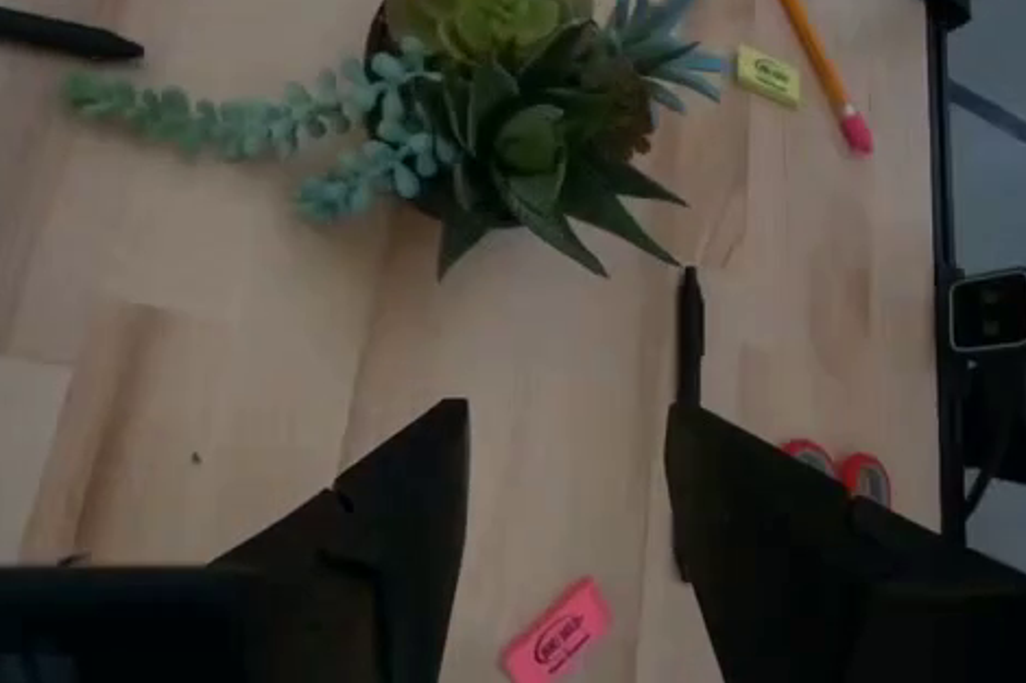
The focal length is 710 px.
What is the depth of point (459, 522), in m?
0.09
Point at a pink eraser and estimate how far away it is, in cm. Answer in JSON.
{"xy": [555, 633], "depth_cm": 28.2}
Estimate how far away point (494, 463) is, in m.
0.29
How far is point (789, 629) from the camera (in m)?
0.07
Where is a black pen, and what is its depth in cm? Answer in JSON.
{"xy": [688, 334], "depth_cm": 34.0}
